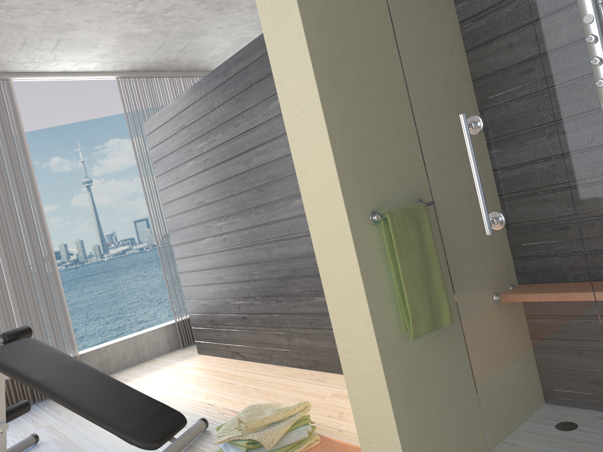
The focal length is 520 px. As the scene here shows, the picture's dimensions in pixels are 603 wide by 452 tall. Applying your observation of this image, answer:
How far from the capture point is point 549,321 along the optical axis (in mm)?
1231

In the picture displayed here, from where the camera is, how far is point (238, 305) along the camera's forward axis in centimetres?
401

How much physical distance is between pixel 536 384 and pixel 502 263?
1.01 ft

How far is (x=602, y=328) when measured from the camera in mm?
1141

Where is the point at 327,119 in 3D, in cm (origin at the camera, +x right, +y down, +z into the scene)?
(8, -33, 164)

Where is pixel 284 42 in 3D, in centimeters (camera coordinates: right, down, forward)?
(-6, -60, 171)

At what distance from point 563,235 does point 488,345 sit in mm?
369

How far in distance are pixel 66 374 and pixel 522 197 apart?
8.35 feet

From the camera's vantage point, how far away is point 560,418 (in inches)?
49.5

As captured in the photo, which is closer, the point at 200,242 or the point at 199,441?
the point at 199,441

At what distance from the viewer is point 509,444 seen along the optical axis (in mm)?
1380

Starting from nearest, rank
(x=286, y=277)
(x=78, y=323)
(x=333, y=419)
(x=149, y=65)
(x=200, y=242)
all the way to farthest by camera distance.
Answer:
1. (x=333, y=419)
2. (x=286, y=277)
3. (x=200, y=242)
4. (x=149, y=65)
5. (x=78, y=323)

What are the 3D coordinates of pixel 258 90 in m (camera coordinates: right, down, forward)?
(-0.27, -0.85, 3.30)

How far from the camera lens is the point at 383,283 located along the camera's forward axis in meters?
1.70

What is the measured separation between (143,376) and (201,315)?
0.69 meters

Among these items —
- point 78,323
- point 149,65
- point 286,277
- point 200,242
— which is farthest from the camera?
point 78,323

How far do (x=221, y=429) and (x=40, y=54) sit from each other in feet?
11.3

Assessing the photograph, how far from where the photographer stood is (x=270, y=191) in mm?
3413

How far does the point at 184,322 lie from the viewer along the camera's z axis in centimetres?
518

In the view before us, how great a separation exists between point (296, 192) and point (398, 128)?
4.66ft

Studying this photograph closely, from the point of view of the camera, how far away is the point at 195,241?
4.35 meters

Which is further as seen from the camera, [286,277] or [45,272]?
[45,272]

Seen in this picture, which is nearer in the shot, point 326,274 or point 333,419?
point 326,274
